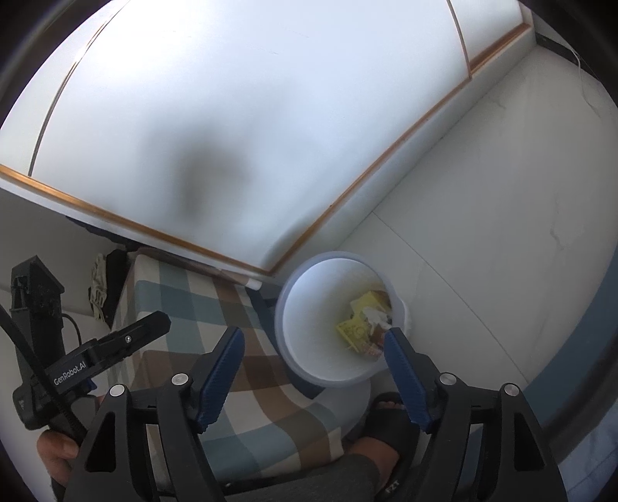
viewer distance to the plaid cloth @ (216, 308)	416 millimeters
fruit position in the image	Fruit not visible
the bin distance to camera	437 millimeters
